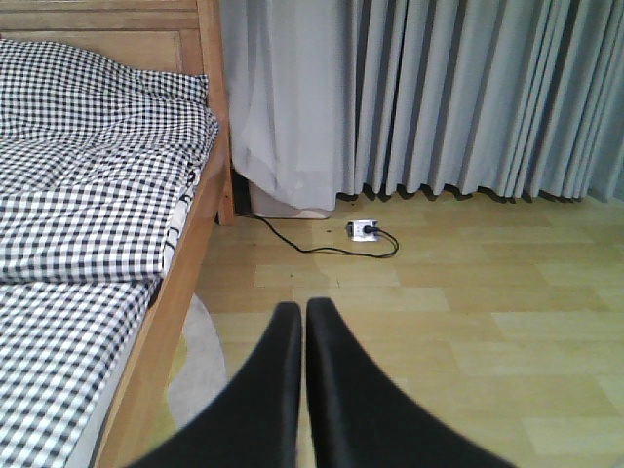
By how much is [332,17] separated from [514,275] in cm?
108.8

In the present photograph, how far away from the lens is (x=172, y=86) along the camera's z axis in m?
1.605

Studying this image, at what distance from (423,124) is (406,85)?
188 mm

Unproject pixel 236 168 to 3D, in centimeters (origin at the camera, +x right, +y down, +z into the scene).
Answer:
(-25.0, -17.1, 180.5)

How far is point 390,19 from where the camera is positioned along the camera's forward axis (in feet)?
5.847

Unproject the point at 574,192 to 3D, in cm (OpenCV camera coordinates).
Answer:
(116.7, -9.2, 209.5)

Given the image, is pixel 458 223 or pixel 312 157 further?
pixel 458 223

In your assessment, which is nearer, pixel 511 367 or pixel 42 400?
pixel 42 400

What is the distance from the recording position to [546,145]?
198.2 centimetres

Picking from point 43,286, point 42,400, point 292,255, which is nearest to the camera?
point 42,400

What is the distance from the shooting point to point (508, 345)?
139.6 cm

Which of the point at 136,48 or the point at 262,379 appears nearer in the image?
the point at 262,379

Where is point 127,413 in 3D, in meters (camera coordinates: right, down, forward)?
(-0.277, 0.314, 0.763)

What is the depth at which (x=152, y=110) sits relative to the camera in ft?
4.763

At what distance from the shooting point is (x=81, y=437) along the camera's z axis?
62.6 cm

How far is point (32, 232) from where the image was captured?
843 mm

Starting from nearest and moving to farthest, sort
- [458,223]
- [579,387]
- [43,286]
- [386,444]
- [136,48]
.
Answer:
1. [386,444]
2. [43,286]
3. [579,387]
4. [136,48]
5. [458,223]

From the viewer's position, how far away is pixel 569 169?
6.713 ft

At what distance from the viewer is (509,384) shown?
1.274 metres

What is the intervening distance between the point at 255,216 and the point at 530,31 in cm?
126.5

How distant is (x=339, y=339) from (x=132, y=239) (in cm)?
82.9

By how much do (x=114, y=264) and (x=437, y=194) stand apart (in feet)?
5.163

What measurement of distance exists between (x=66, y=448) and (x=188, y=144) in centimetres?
86.5
